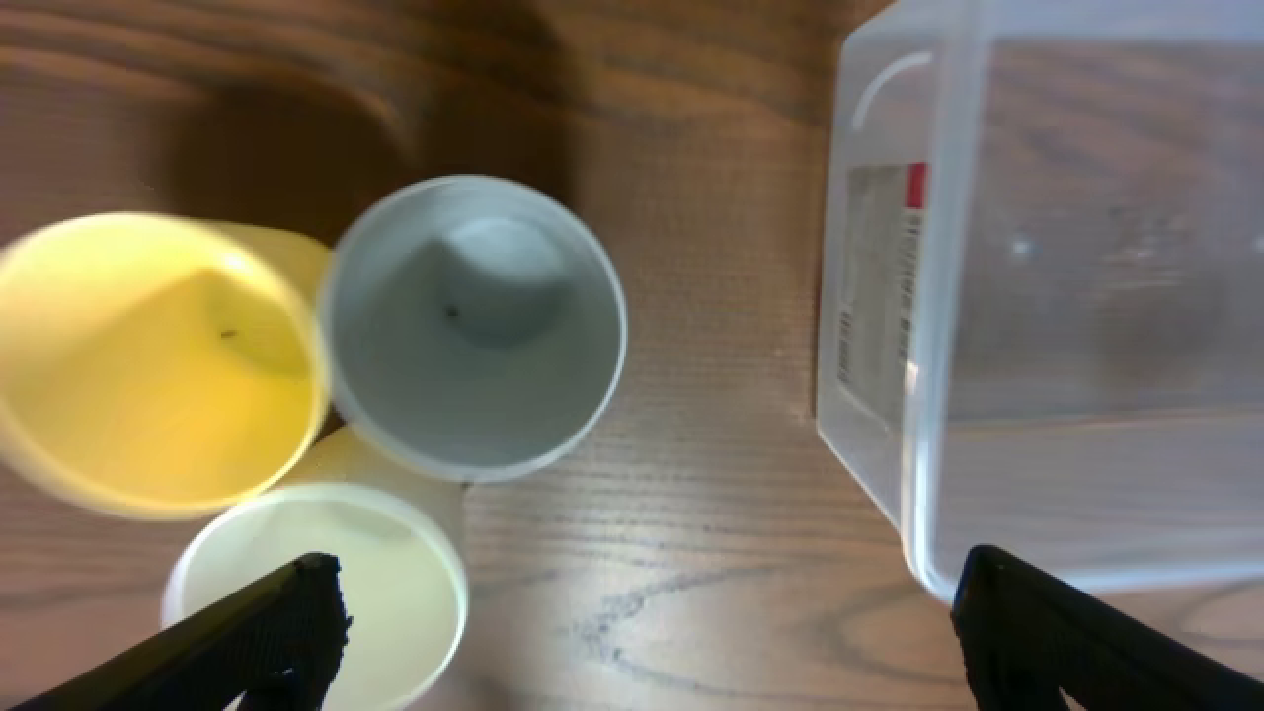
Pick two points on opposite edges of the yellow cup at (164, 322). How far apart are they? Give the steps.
Physical size ≈ 7.7 cm
Edges: (164, 216), (164, 516)
Size in pixels = 516 − 216 = 300 px
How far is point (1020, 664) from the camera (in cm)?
7.6
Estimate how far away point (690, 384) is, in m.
0.263
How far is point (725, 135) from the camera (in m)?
0.240
